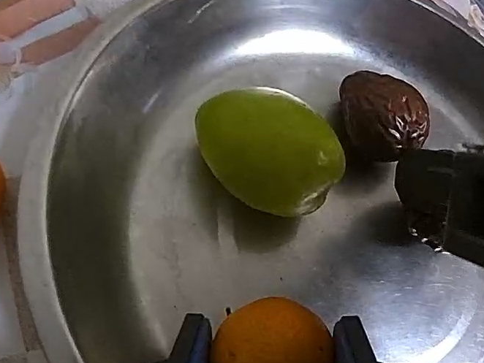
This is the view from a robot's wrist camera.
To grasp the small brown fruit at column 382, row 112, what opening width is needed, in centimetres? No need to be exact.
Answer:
About 3 cm, judging by the image.
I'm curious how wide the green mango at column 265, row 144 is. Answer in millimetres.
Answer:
It's about 51 mm across.
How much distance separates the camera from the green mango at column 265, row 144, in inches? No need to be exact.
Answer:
Approximately 5 in.
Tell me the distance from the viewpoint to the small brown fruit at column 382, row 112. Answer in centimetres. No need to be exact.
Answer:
About 16 cm.
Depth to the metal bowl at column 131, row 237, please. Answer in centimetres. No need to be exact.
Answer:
About 14 cm from the camera.
